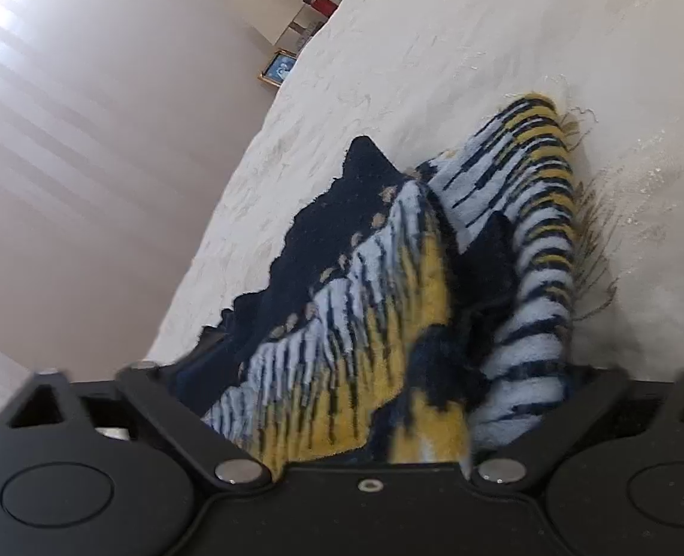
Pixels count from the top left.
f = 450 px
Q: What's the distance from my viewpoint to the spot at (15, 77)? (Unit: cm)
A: approximately 114.7cm
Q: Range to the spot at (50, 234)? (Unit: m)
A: approximately 1.255m
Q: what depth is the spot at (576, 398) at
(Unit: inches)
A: approximately 2.9in
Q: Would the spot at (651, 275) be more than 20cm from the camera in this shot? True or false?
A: false
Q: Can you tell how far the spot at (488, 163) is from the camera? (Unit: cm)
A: approximately 15.9cm
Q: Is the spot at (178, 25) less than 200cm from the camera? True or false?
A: true
